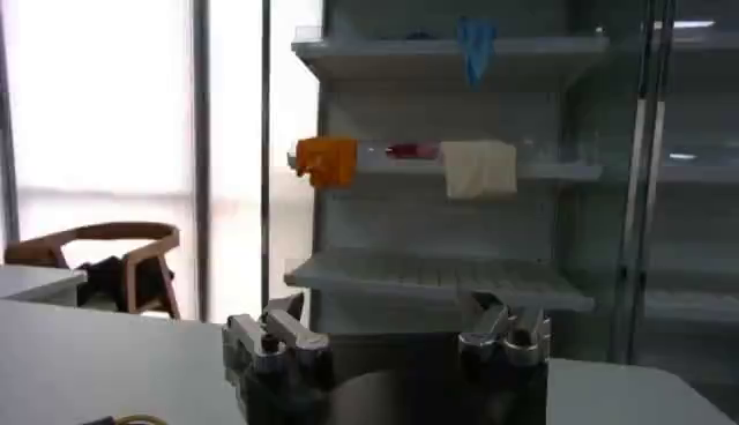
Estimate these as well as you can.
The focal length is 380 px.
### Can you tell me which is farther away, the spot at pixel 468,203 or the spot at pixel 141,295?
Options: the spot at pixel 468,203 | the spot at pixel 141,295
the spot at pixel 141,295

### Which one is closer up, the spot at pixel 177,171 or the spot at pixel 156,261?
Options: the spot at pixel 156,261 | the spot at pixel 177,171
the spot at pixel 156,261

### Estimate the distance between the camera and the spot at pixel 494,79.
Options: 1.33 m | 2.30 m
1.33 m

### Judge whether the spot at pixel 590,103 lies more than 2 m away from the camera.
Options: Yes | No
No

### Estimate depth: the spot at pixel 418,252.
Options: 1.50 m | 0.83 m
1.50 m

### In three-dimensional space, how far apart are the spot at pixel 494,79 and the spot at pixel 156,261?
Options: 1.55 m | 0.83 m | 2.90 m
1.55 m

